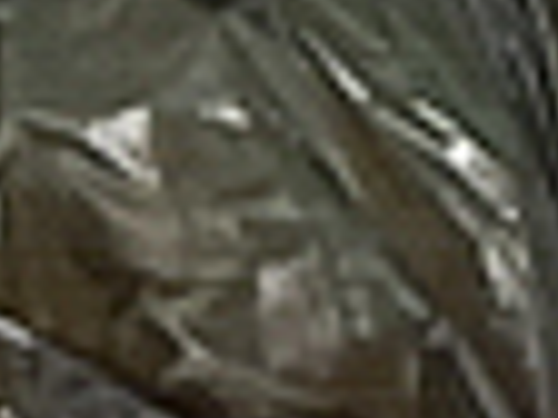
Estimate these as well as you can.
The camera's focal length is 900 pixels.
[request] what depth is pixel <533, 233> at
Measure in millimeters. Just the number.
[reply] 124
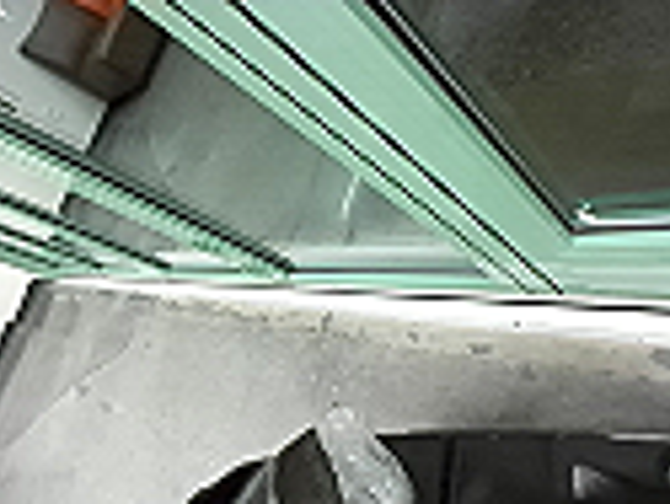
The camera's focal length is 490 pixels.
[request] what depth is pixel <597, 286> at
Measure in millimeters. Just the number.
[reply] 916
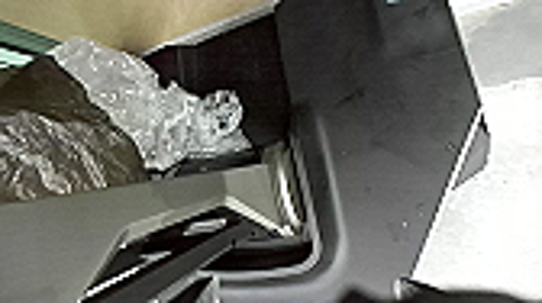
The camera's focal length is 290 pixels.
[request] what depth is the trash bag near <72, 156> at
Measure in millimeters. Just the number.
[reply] 308
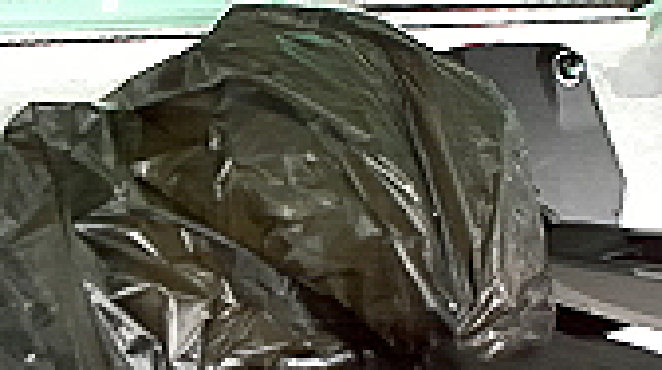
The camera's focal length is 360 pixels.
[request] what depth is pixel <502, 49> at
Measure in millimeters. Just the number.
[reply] 565
